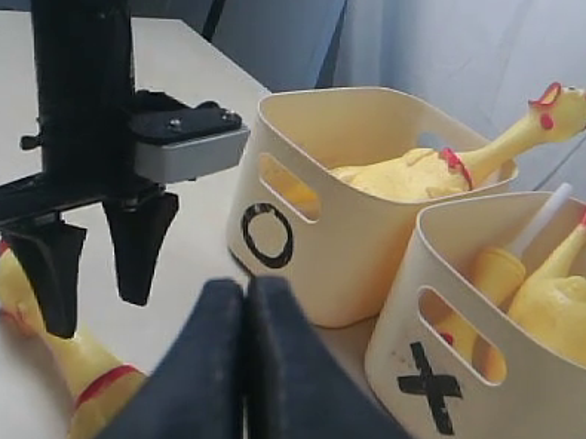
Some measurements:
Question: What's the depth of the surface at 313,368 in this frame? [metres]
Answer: 0.090

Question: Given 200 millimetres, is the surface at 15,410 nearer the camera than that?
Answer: no

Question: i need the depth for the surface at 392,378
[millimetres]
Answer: 573

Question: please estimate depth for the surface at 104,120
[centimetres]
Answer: 33.7

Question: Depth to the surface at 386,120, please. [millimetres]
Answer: 781

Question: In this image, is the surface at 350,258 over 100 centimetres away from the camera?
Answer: no

